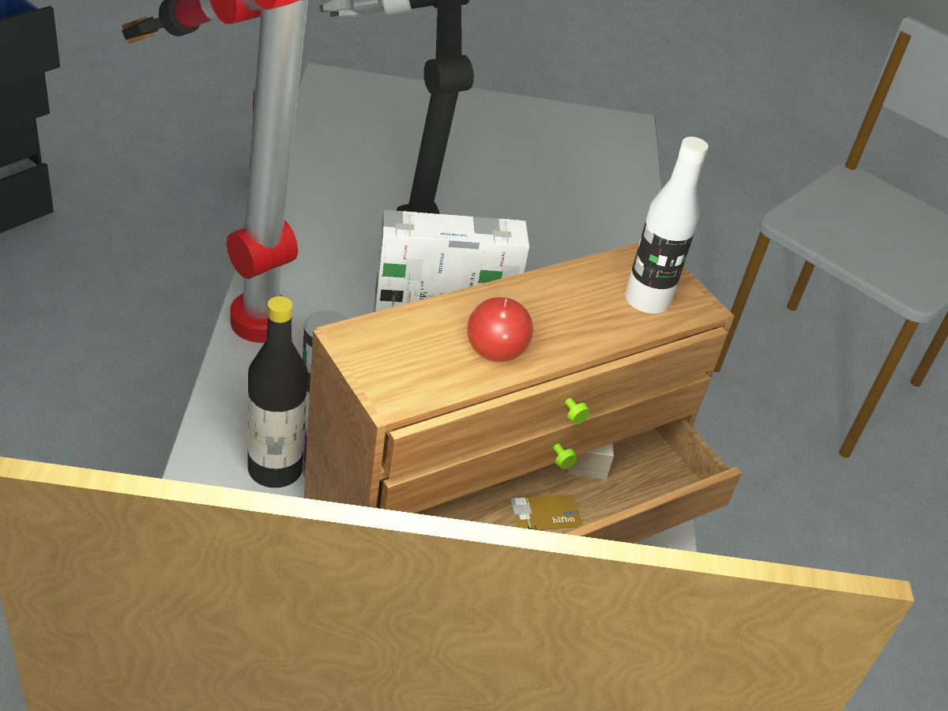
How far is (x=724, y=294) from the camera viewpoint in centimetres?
319.6

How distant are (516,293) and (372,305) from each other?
506 mm

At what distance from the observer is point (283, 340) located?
1.455 meters

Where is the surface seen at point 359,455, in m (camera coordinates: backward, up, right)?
(-1.333, -0.114, -0.131)

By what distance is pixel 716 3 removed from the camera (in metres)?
4.551

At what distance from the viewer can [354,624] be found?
1030 mm

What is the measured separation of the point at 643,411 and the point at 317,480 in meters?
0.426

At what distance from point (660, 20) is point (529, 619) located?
12.255 ft

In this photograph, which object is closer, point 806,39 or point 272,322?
point 272,322

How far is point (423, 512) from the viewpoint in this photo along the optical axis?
1.491 metres

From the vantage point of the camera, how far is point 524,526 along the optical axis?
1495 millimetres

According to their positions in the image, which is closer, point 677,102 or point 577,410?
point 577,410

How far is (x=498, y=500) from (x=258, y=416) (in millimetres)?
330

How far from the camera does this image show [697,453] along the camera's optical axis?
1.586 metres

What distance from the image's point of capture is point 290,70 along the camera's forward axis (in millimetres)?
1494

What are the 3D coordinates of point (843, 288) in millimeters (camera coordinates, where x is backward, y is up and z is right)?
(-3289, 188, 1040)

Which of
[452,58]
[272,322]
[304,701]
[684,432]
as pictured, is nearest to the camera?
[304,701]
